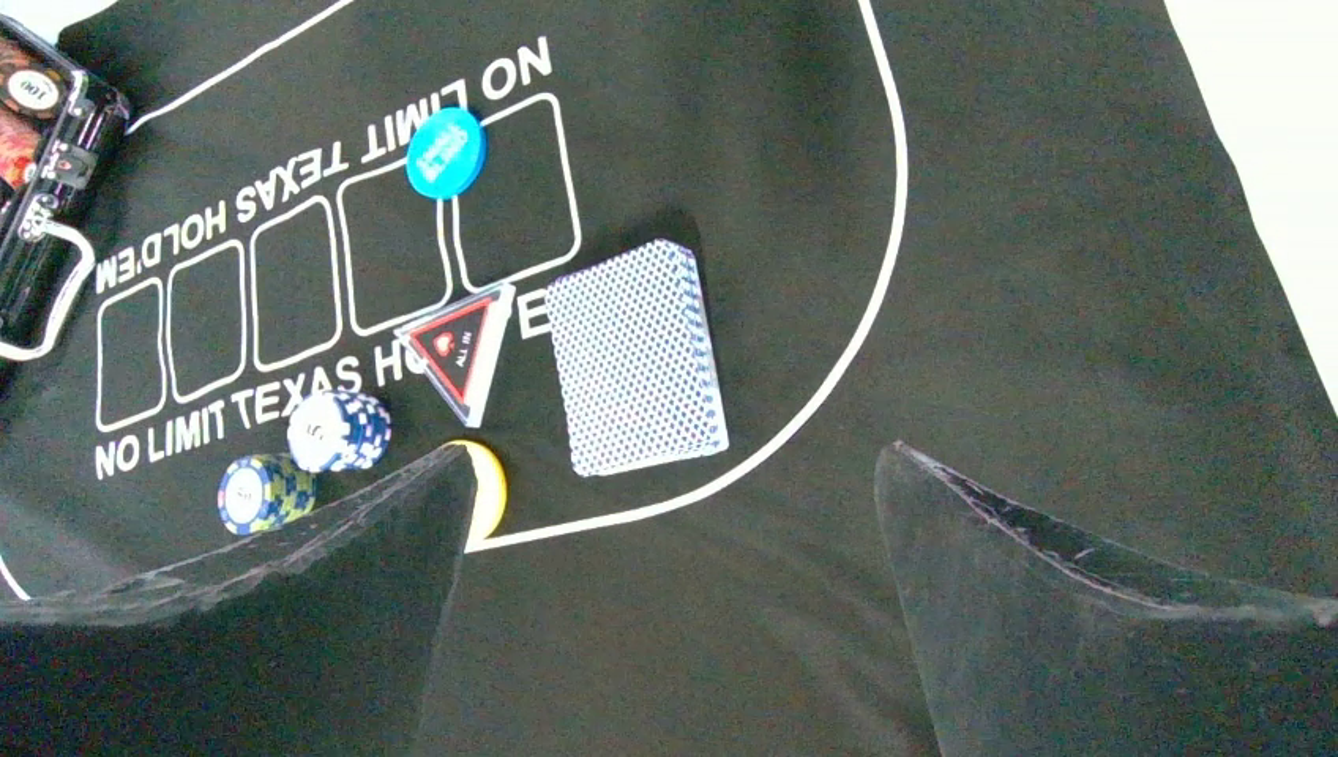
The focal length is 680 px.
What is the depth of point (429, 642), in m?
0.125
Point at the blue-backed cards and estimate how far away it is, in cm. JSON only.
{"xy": [636, 360], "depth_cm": 28.5}
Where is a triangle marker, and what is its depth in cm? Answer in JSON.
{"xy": [459, 352], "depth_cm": 33.4}
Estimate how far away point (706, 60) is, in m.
0.313
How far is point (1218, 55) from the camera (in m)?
0.234
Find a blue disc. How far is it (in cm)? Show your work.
Position in the image: (445, 153)
Opposite edges: (425, 197), (468, 111)
Size in pixels = √((468 − 425)² + (197 − 111)²) = 96 px
True size ≈ 5.1 cm
Distance = focal length × true size ÷ size in pixels = 680 × 5.1 ÷ 96 = 36.1 cm
